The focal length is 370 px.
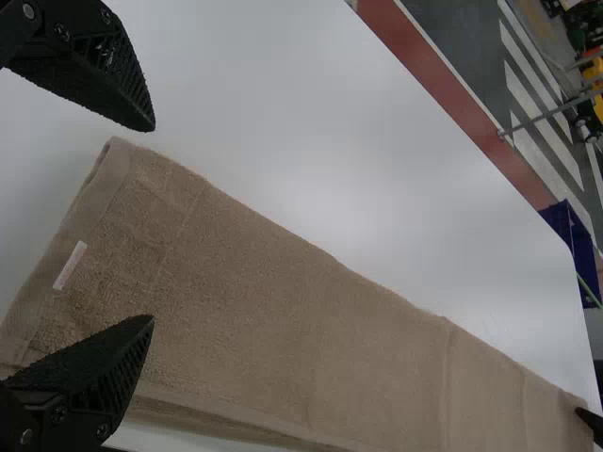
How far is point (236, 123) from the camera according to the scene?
1.141 feet

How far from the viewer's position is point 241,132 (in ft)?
1.15

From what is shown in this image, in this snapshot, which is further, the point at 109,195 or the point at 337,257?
the point at 337,257

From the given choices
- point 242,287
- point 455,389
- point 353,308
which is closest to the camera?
point 242,287

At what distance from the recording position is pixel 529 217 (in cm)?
79.2

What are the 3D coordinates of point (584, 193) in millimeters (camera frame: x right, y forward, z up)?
(3878, 5004, 397)

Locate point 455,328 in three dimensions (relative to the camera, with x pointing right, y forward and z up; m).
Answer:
(0.192, 0.458, -0.132)

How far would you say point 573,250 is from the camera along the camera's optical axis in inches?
78.53

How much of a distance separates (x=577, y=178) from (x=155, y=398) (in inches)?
242.09

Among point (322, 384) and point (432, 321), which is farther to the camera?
point (432, 321)

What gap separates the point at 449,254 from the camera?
53.2 cm

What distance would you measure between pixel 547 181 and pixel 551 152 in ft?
2.24

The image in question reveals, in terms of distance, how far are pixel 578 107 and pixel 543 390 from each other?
7.15 metres

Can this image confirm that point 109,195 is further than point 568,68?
No

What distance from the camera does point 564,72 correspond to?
6322 millimetres

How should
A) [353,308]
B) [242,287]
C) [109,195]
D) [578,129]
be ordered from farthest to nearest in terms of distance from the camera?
[578,129]
[353,308]
[242,287]
[109,195]

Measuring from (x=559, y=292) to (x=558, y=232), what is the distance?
1622 millimetres

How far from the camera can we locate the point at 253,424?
0.26 metres

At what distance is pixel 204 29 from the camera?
0.36 metres

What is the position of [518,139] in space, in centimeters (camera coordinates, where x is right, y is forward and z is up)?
(226.9, 382.4, 86.3)

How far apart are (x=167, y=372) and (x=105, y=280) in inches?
2.69

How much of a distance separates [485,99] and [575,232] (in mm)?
1853

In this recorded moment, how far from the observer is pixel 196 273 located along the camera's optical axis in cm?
26.2
